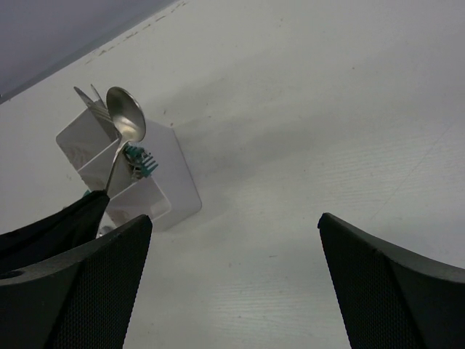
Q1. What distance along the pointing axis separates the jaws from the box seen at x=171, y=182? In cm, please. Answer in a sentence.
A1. The fingertips would draw even with the box seen at x=171, y=182 after a forward move of 15.7 centimetres.

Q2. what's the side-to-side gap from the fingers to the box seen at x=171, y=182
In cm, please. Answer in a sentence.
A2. I need to move sideways to line up with the box seen at x=171, y=182, and the move is 8.8 centimetres left.

